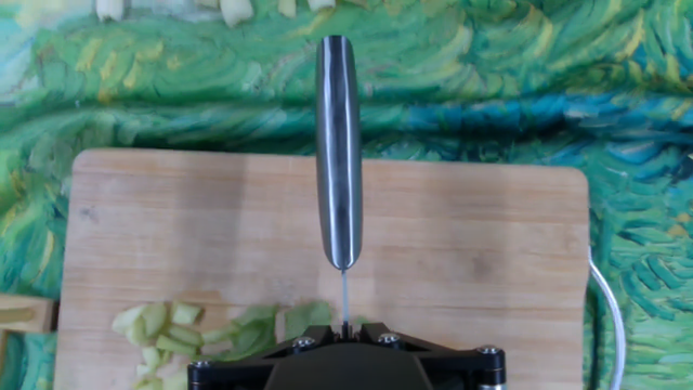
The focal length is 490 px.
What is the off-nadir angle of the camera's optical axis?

9°

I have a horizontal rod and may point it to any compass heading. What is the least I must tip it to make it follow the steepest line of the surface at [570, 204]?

1°

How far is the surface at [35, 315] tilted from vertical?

73°

